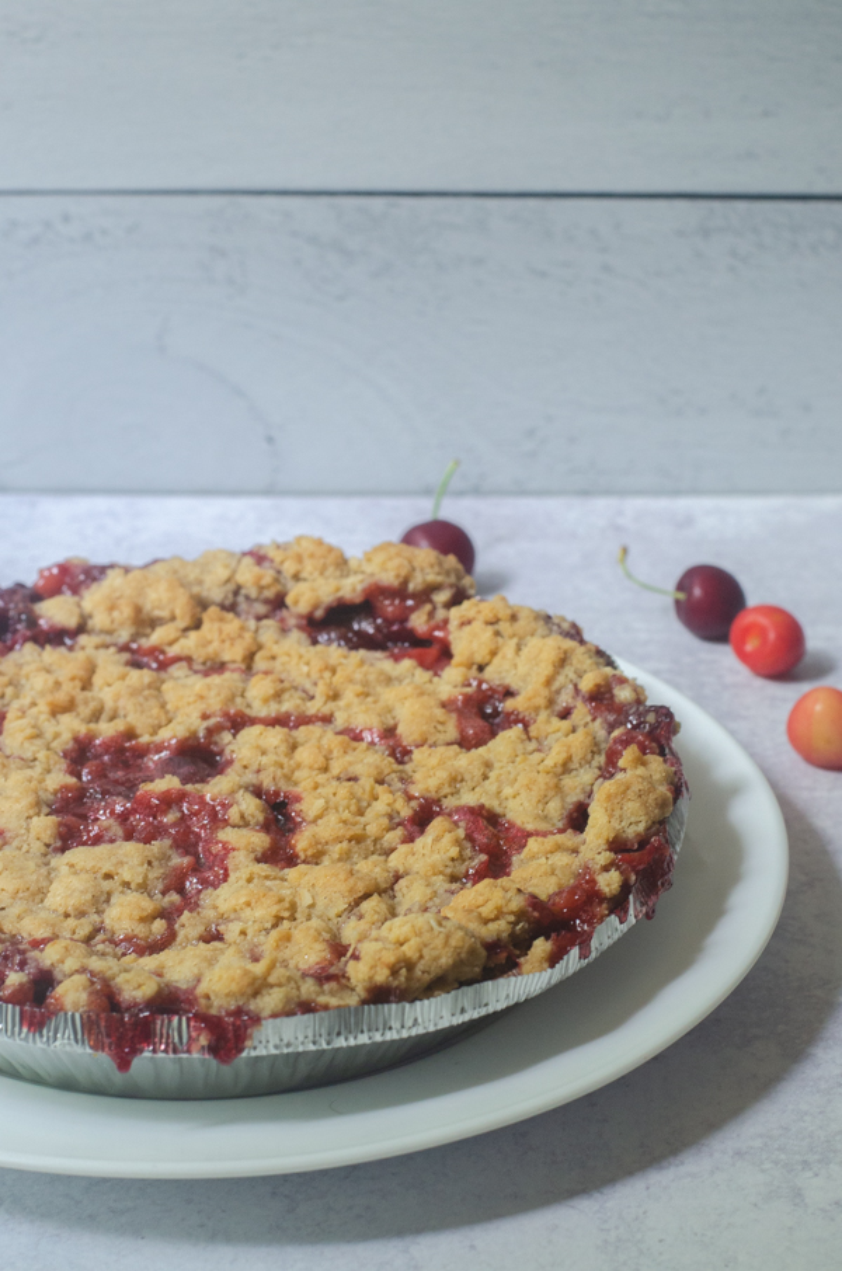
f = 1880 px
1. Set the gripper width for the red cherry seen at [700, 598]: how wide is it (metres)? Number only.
0.020
